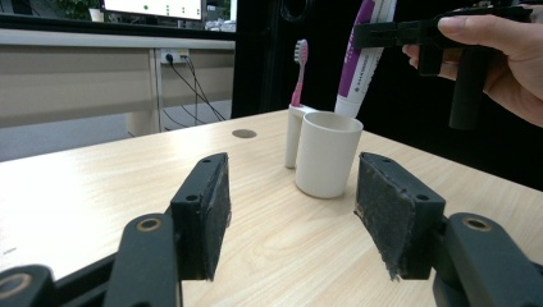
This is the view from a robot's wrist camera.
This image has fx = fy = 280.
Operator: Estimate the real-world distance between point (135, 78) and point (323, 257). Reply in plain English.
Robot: approx 1.488 m
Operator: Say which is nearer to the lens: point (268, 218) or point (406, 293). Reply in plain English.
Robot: Going with point (406, 293).
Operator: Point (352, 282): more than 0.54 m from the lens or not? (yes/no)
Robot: no
